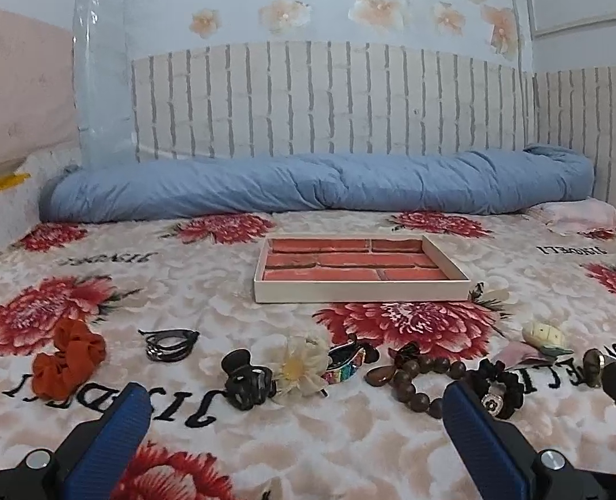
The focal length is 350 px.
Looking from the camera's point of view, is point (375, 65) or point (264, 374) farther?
point (375, 65)

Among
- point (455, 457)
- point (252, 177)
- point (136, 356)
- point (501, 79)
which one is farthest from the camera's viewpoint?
point (501, 79)

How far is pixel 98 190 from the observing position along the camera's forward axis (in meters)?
0.977

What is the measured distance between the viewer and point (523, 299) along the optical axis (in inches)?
19.94

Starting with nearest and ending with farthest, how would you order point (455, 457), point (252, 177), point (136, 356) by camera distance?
point (455, 457) → point (136, 356) → point (252, 177)

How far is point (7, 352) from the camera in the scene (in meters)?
0.344

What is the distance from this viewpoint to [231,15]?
3.935 ft

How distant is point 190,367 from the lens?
0.355 m

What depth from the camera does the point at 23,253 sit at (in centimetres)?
73.1

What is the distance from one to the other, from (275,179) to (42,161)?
83.3 centimetres

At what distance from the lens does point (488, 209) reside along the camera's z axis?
1.051 m

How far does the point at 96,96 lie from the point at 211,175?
0.771 m

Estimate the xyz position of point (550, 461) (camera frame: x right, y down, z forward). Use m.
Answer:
(0.059, 0.049, 0.059)

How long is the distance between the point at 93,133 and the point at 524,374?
162.2 cm

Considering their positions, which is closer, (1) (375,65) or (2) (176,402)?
(2) (176,402)

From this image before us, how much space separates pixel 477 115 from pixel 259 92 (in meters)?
0.953

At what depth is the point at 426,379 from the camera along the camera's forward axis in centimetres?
34.3

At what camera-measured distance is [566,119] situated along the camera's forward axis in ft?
3.858

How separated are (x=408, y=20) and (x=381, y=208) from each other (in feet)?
2.993

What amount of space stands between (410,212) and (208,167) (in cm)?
64.3

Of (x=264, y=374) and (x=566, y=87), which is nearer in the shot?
(x=264, y=374)

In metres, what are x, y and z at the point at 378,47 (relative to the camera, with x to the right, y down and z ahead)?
(0.296, -0.846, 1.286)

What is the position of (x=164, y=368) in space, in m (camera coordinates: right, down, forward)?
(-0.157, 0.127, 0.351)
